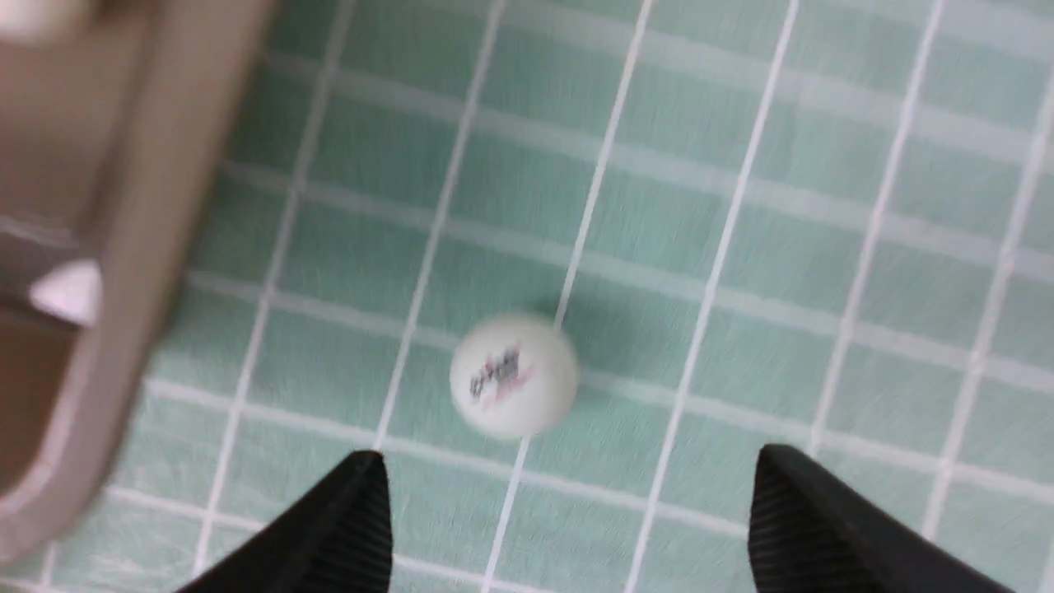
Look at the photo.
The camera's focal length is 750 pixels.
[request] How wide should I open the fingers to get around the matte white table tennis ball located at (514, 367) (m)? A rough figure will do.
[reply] About 0.04 metres.
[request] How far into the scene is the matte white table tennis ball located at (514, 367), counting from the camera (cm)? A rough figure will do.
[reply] About 22 centimetres.
